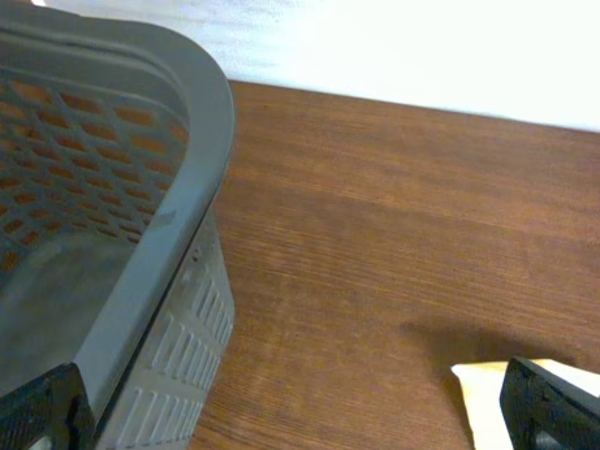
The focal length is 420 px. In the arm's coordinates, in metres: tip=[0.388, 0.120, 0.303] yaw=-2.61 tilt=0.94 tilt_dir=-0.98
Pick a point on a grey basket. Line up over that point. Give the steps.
Grey basket: pixel (56, 112)
Spot straight below the gripper: (320, 436)
Error right in the image ~ -0.159 m
Error up in the image ~ 0.175 m
Image right, in the arm's axes = (cos(yaw), sin(yaw)) = (cos(-2.61), sin(-2.61)) = (-0.862, -0.507)
Image up, in the arm's axes = (-sin(yaw), cos(yaw)) = (0.507, -0.862)
Move = error right * image right + error up * image up = -0.159 * (-0.862, -0.507) + 0.175 * (0.507, -0.862) = (0.226, -0.070) m
Target = tip + move = (0.388, 0.120) + (0.226, -0.070) = (0.614, 0.050) m
Distance to move = sqrt(0.226**2 + (-0.070)**2) = 0.237 m
Already lined up (within 0.02 m)? 0.237 >= 0.02, so no
